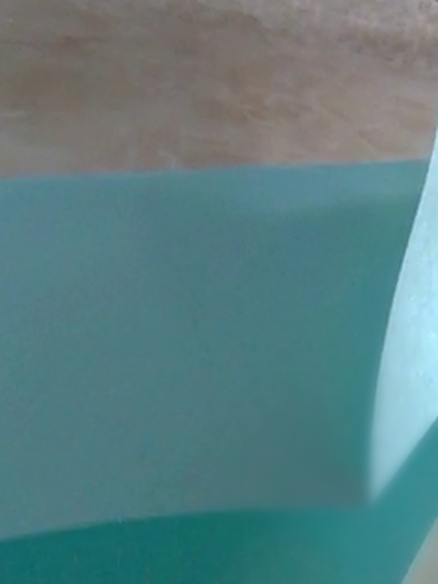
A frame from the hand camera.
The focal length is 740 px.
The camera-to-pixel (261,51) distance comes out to 0.328 m.
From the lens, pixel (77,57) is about 0.283 m away.
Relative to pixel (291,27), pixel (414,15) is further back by 0.075 m.
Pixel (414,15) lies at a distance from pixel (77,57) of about 0.260 m.
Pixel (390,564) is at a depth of 0.110 m.
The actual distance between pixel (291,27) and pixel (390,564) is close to 0.321 m.
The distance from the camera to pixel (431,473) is 0.124 m.
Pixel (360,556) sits 0.109 m from the camera.
